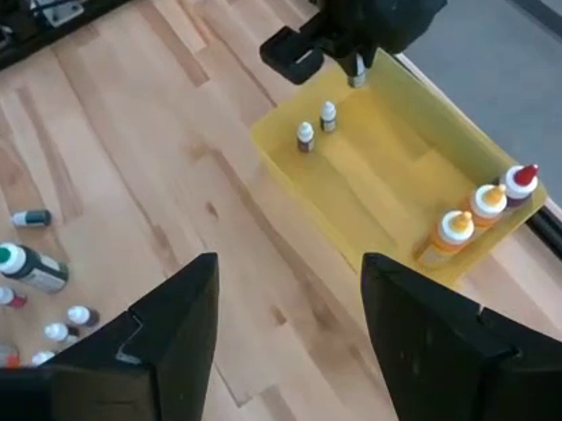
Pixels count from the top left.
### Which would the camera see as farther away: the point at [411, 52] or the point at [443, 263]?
The point at [411, 52]

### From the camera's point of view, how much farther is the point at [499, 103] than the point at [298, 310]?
About 1.051 metres

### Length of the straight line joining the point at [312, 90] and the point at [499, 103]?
About 1.261 metres

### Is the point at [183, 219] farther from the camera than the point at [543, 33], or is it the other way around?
The point at [543, 33]

